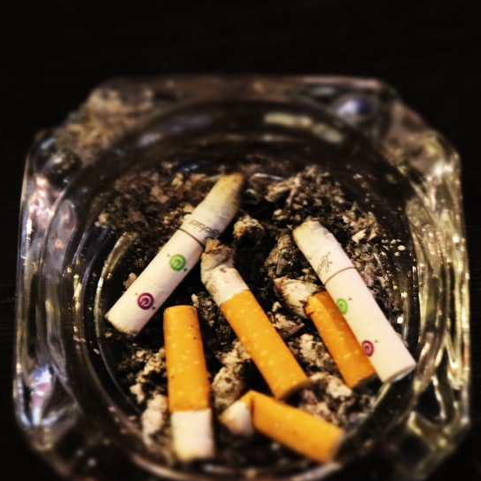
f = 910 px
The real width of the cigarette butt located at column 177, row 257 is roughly 0.8 cm.
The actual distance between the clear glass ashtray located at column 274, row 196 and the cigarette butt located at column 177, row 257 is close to 2.7 cm.
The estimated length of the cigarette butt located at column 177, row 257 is 4.3 cm.
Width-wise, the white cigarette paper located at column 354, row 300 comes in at 0.7 cm.
